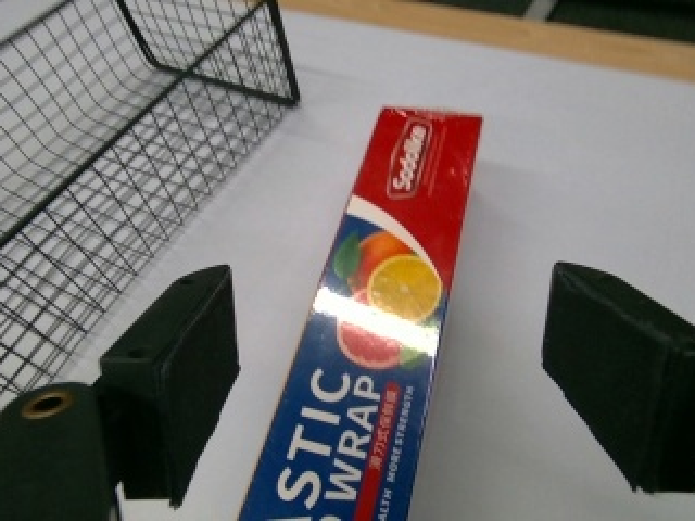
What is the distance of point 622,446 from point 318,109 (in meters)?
0.299

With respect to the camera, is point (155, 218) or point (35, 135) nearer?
point (155, 218)

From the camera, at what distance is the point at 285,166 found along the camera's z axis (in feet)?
1.001

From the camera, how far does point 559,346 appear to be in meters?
0.094

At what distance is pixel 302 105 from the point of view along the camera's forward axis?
0.338m

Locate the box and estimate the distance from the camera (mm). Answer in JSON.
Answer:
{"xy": [402, 270], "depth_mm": 190}

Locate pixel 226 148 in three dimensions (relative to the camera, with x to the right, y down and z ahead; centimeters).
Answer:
(-8.2, -7.7, 32.3)

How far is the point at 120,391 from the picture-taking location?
2.58 inches

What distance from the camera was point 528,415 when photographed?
205 millimetres

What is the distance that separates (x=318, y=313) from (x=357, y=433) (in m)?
0.048

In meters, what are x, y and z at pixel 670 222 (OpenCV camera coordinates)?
(0.174, -0.020, 0.251)

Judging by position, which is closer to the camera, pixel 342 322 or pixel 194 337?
pixel 194 337

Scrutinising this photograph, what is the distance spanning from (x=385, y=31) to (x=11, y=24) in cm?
37.0

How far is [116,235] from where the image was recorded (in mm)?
289

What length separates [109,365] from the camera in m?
0.065

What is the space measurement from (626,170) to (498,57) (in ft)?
0.428

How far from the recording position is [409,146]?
229 millimetres

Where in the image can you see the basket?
(55, 196)

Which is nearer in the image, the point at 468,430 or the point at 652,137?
the point at 468,430
